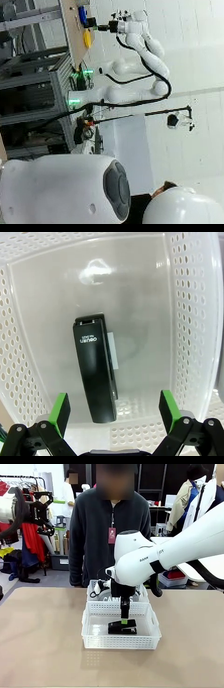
point (152,16) depth estimate	4.4 m
greater camera distance (point (77,196), point (206,113))	point (206,113)
point (52,101) or point (176,27) farther away	point (176,27)
Euclidean point (152,16)–point (186,132)	1.6 m
spatial distance point (176,27) to point (52,101)	2.2 m
